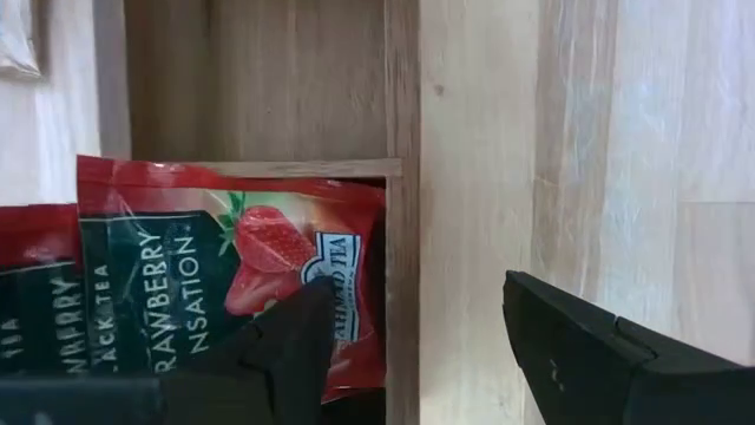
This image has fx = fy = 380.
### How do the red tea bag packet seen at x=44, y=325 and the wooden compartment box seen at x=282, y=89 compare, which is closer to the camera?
The red tea bag packet.

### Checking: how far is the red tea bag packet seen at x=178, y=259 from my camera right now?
3 inches.

